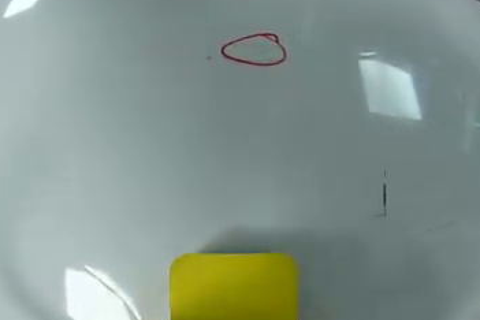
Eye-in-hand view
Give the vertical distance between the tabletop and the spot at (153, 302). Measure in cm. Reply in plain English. It's 0.0 cm up.
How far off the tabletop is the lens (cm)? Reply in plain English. The camera is at 13.7 cm.
